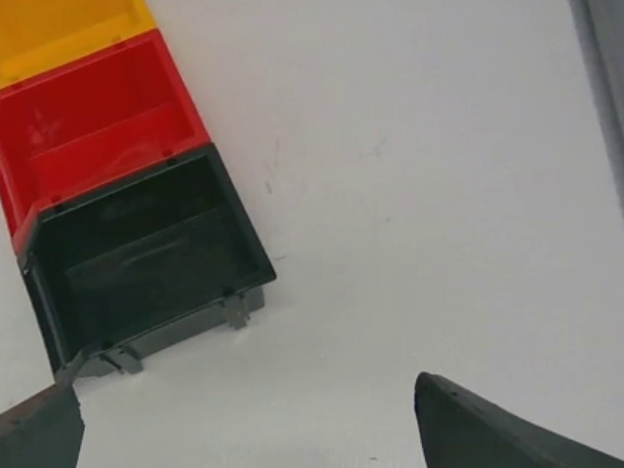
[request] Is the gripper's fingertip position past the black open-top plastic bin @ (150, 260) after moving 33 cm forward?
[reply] Yes.
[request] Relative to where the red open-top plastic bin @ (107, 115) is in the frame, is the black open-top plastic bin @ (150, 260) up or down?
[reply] down
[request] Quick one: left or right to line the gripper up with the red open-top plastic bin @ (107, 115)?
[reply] left
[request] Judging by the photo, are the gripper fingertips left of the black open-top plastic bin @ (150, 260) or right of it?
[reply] right
